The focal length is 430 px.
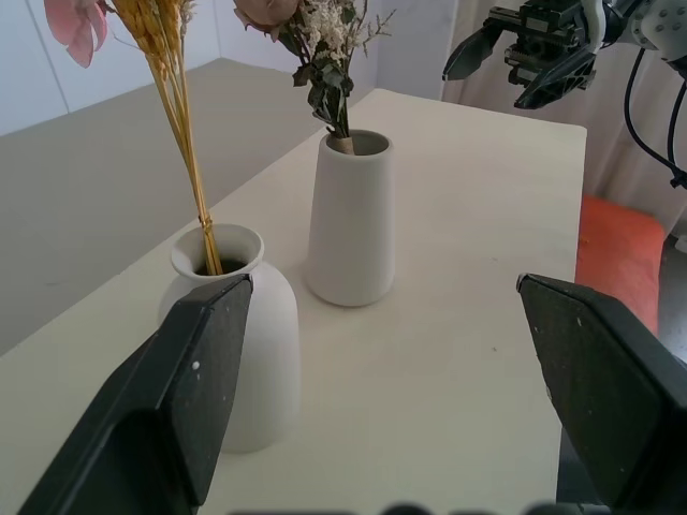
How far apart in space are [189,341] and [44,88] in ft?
2.548

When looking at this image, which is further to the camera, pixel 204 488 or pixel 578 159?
pixel 578 159

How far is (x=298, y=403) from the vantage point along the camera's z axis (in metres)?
0.294

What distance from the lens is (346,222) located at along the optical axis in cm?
32.4

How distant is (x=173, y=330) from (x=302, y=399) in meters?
0.247

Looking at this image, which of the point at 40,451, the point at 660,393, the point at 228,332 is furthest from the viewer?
the point at 40,451

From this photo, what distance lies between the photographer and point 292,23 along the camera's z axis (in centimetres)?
25.5

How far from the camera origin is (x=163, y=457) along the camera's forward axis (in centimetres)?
6.2

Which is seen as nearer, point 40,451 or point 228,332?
point 228,332

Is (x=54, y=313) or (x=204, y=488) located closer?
(x=204, y=488)

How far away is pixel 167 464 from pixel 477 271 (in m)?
0.386

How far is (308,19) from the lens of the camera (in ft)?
0.824

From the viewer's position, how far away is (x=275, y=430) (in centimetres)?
27.0

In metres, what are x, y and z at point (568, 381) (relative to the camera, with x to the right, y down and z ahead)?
(0.044, 0.024, 0.082)

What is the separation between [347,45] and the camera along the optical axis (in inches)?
10.79

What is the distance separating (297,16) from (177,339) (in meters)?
0.244

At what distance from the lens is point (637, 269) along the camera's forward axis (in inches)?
43.52

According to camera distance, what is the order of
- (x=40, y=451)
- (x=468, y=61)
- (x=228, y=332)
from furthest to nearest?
(x=468, y=61) > (x=40, y=451) > (x=228, y=332)

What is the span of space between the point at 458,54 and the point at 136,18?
0.906 ft

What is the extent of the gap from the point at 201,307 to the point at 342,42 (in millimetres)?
241

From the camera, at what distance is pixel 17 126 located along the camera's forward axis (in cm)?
62.8

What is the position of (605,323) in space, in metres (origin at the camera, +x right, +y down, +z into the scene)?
(0.045, 0.011, 0.072)

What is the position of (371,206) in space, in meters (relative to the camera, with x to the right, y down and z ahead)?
(0.021, -0.041, 0.320)
